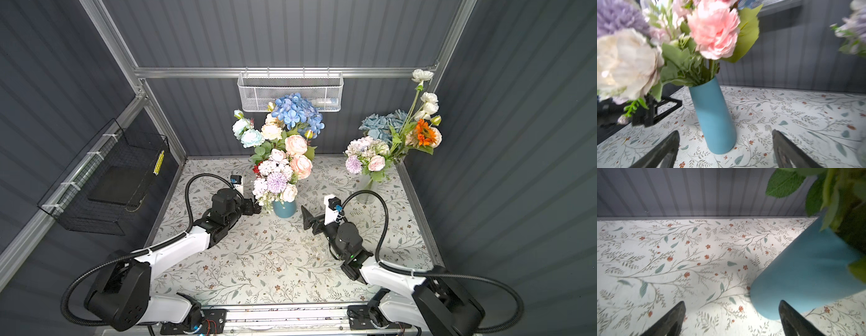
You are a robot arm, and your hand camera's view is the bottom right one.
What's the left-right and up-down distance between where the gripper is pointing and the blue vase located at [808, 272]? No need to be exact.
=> 8cm to the right; 2cm up.
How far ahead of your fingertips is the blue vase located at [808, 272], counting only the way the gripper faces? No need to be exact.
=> 2cm.
